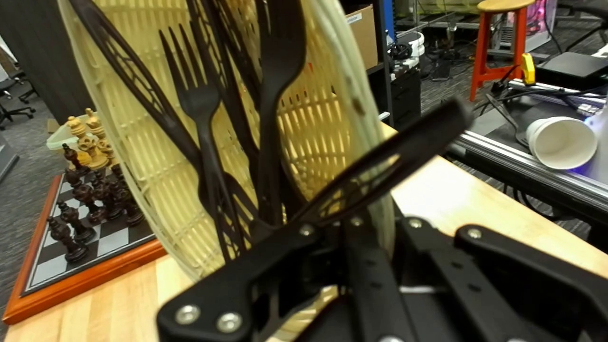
Prompt: Estimate the camera's range to the fork at (202, 97).
Response: roughly 19.9 centimetres

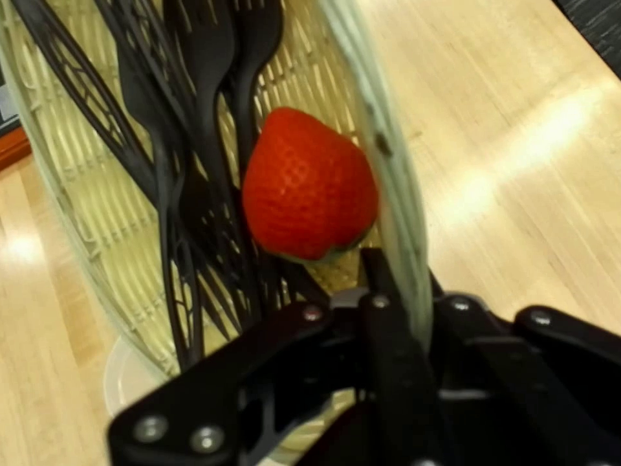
Prompt: Estimate the camera's range to the strawberry at (310, 184).
Response: roughly 15.2 centimetres

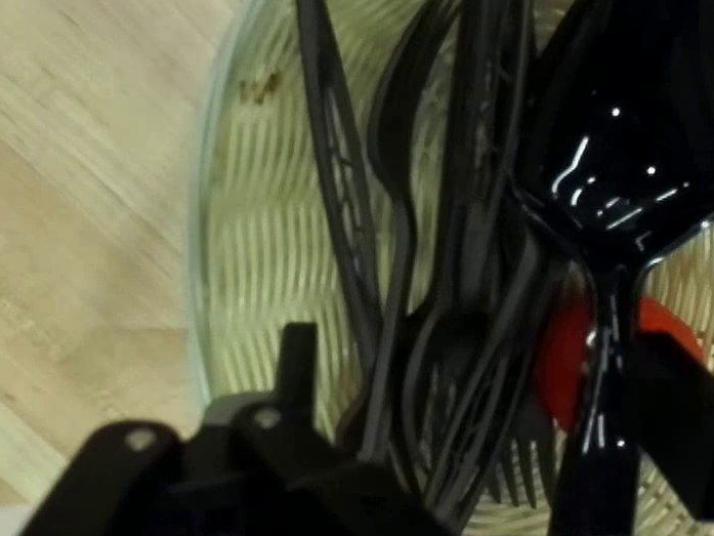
Prompt: Estimate the camera's range to the large glossy black spoon at (634, 124).
Response: roughly 17.3 centimetres

